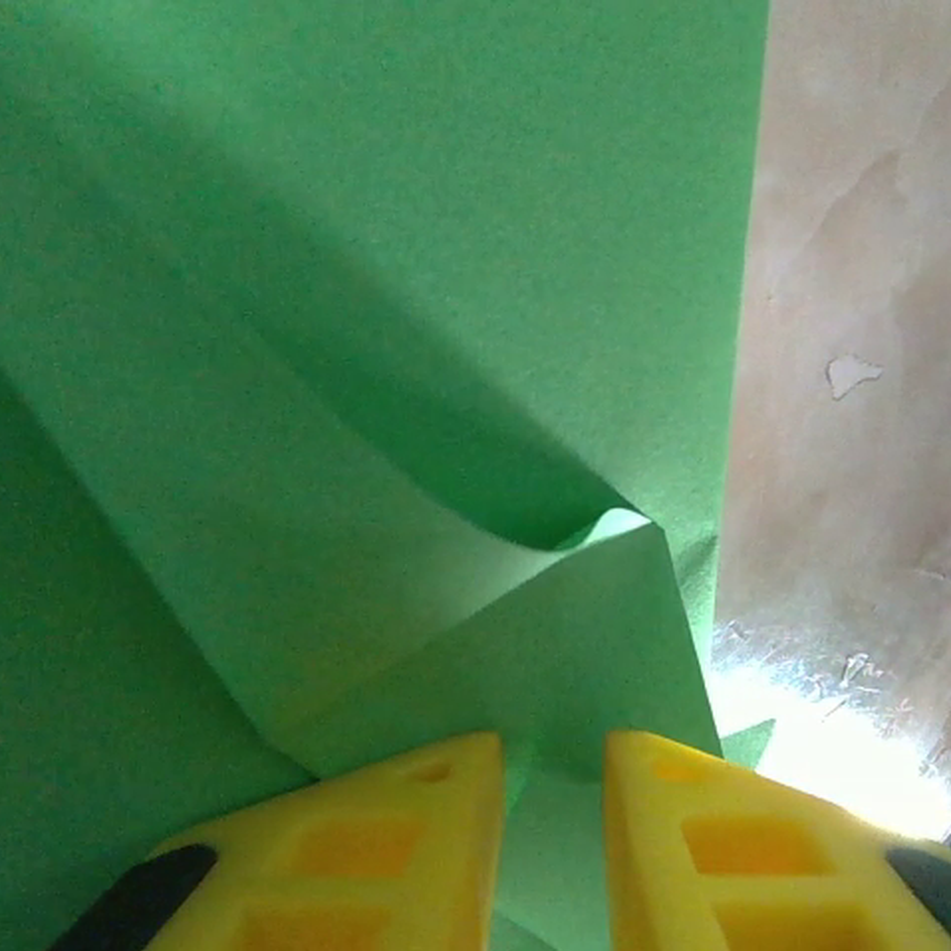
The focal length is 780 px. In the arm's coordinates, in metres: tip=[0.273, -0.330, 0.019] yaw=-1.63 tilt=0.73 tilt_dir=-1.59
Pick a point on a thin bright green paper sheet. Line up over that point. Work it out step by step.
Thin bright green paper sheet: at (352, 292)
Spot straight below the gripper: (545, 766)
Gap right in the image ≈ -0.017 m
Gap up in the image ≈ 0.058 m
Image right, in the arm's axes = (cos(yaw), sin(yaw)) = (cos(-1.63), sin(-1.63)) = (-0.059, -0.998)
Image up, in the arm's axes = (-sin(yaw), cos(yaw)) = (0.998, -0.059)
Move = gap right × image right + gap up × image up = -0.017 × (-0.059, -0.998) + 0.058 × (0.998, -0.059) = (0.059, 0.014) m
Goal = tip + move = (0.273, -0.330) + (0.059, 0.014) = (0.332, -0.316) m
Distance to move = √(0.059² + 0.014²) = 0.061 m
Lined up already (within 0.02 m)? 0.061 ≥ 0.02, so no
